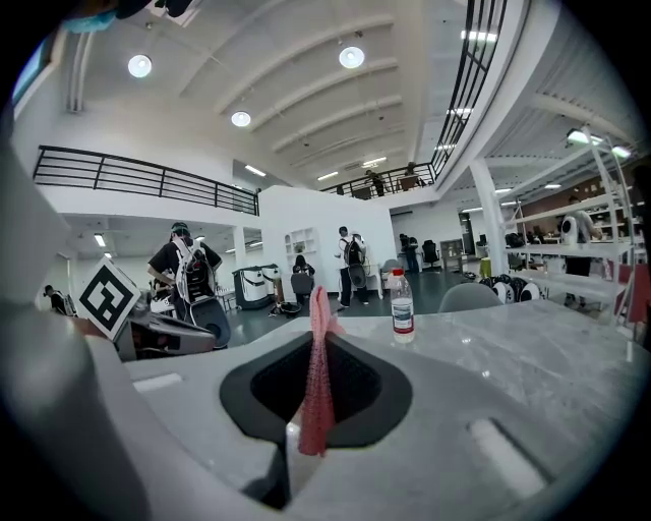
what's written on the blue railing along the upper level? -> the railing up there is black, not blue, and i can't see any writing on it.
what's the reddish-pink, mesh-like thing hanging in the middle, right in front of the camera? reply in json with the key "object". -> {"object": "piece of mesh fabric"}
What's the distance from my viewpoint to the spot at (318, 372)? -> 9 centimetres
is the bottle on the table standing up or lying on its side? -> it's standing upright.
